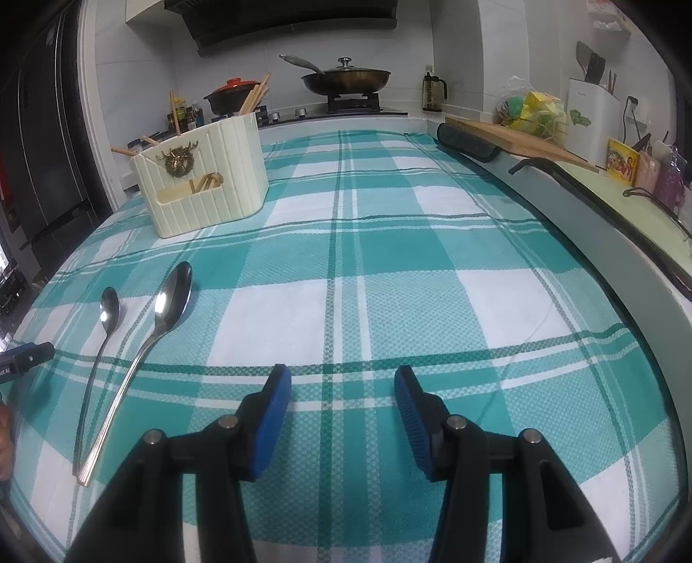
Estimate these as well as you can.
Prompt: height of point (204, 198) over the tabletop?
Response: 3.8 cm.

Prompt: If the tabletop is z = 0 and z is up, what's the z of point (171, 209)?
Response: 3.7 cm.

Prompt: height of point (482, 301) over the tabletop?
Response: 0.0 cm.

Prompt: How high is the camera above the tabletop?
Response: 12.9 cm.

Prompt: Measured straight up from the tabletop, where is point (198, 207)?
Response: 3.0 cm.

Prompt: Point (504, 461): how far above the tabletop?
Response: 4.8 cm.

